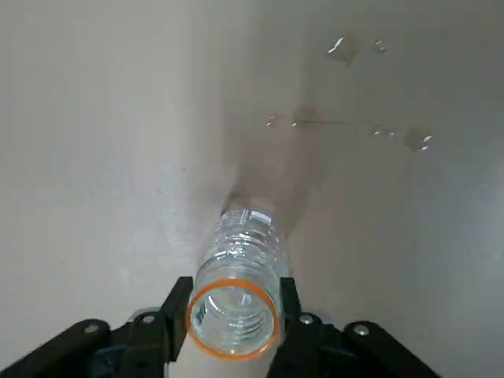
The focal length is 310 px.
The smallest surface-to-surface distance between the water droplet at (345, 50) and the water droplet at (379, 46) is 9mm.
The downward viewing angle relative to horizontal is 78 deg.
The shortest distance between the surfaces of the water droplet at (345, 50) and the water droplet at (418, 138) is 63mm.
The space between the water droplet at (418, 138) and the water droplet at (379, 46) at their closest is 55mm.
